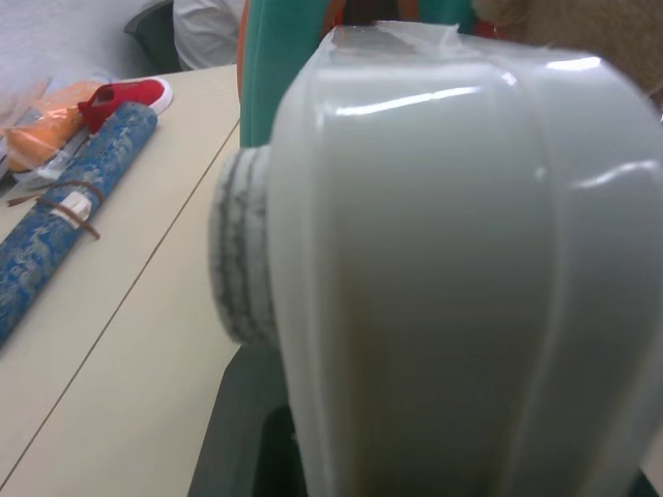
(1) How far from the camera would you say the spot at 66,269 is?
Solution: Around 36.2 cm
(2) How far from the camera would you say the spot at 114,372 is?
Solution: Around 27.9 cm
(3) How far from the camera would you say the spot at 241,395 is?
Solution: Around 6.3 cm
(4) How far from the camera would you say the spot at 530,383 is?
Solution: Around 4.7 cm
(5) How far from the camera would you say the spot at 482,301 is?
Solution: Around 4.4 cm
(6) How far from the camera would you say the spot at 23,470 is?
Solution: Around 24.2 cm
